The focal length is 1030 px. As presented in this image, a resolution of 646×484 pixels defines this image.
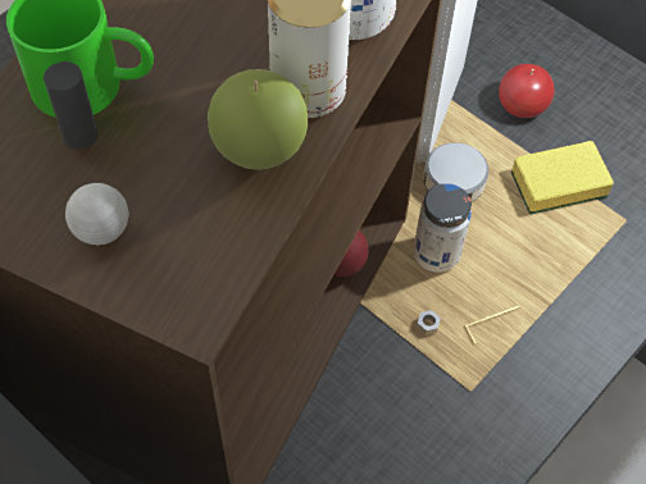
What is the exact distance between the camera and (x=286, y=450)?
3.961 ft

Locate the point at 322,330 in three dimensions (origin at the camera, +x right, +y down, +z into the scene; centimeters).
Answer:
(-0.1, 11.1, 127.9)

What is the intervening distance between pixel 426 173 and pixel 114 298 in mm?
663

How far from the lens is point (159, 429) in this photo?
3.203 feet

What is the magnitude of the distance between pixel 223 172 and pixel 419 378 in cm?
49.3

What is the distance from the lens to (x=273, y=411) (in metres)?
1.223

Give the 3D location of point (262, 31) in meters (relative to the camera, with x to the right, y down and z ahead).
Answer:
(-0.056, -0.195, 0.952)

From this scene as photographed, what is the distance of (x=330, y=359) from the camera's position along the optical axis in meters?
1.264

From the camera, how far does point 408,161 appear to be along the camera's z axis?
4.133ft

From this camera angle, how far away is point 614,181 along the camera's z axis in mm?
1417

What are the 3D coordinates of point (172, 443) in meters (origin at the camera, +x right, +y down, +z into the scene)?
(-0.146, 0.195, 0.995)

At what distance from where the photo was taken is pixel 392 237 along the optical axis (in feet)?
4.437

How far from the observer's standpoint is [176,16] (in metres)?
0.960

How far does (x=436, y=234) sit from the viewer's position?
4.116 ft
